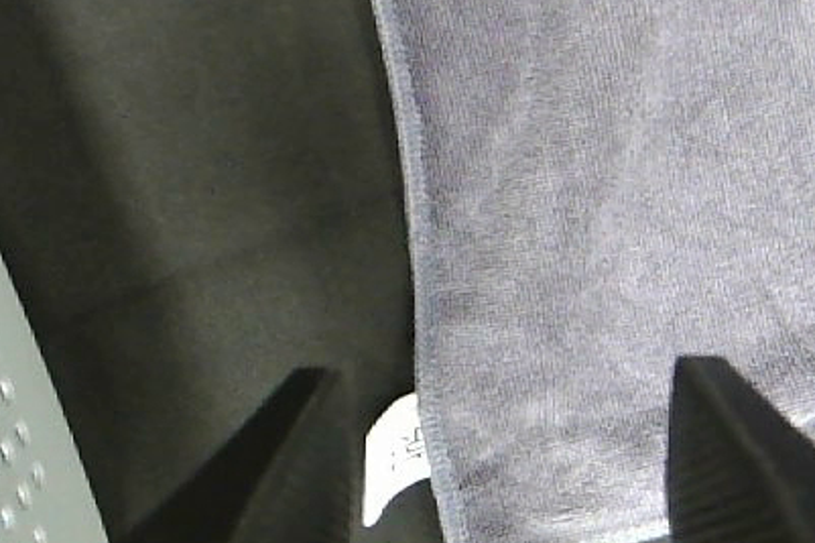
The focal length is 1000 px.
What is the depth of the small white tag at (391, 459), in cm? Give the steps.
True size ≈ 1.6 cm
Endpoints: (367, 458), (428, 462)
Size in pixels = √((428 - 367)² + (462 - 458)²) = 61 px
Distance from the camera = focal length · true size / size in pixels = 1000 · 1.6 / 61 = 26.2 cm
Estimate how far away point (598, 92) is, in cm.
26.1
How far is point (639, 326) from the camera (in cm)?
27.2
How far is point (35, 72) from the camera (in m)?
0.247
